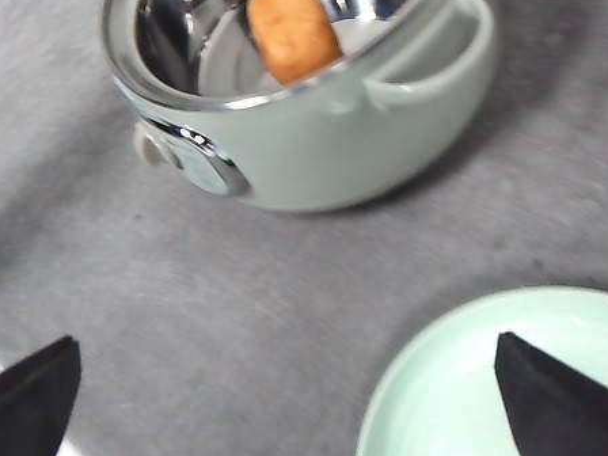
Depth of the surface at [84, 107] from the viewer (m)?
around 0.578 metres

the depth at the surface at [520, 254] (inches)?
around 14.5 inches

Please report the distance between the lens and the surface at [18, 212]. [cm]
around 54.2 centimetres

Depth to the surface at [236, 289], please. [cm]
around 42.5 centimetres

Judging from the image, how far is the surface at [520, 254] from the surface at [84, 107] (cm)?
around 41.7 centimetres

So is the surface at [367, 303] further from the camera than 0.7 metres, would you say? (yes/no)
no

